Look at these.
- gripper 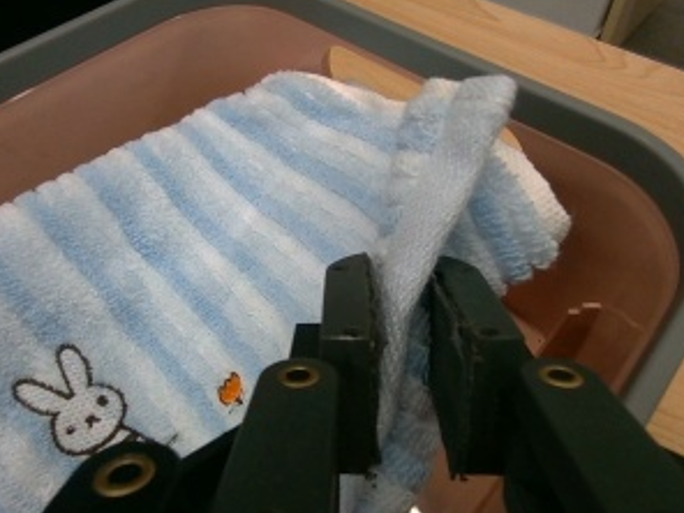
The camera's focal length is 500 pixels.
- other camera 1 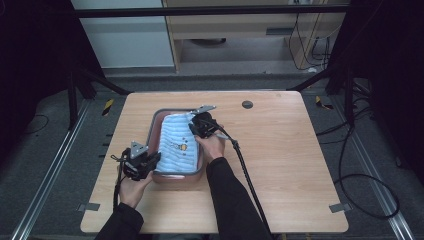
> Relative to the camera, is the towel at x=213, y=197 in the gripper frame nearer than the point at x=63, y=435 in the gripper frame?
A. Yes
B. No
B. No
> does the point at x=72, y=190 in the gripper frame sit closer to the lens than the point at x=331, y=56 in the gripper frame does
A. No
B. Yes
B. Yes
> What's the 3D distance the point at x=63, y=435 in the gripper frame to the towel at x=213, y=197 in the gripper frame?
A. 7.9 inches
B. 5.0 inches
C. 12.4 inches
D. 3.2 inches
D. 3.2 inches
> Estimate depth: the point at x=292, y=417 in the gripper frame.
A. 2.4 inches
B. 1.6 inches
A. 2.4 inches
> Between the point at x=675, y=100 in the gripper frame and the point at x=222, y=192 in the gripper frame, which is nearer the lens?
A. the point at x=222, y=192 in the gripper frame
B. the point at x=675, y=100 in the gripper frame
A. the point at x=222, y=192 in the gripper frame
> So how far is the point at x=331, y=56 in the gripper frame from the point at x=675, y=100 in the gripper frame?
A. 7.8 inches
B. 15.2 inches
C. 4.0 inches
A. 7.8 inches
